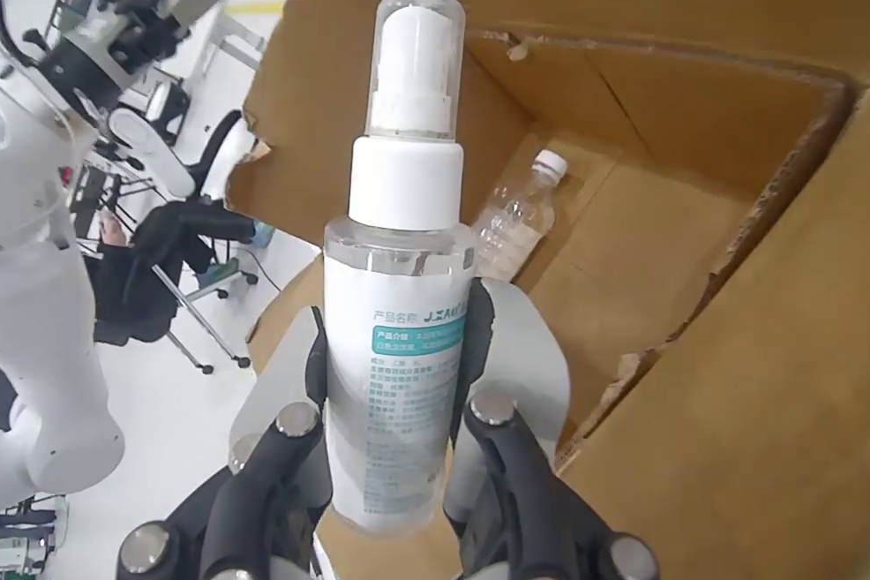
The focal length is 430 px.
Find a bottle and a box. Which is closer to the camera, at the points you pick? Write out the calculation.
Bottle: pixel (401, 256), depth ≈ 9.8 cm
Box: pixel (702, 26), depth ≈ 19.4 cm
Compare the depths: 9.8 < 19.4
Answer: bottle
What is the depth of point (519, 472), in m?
0.073
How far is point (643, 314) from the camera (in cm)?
33.6
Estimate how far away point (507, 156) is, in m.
0.453
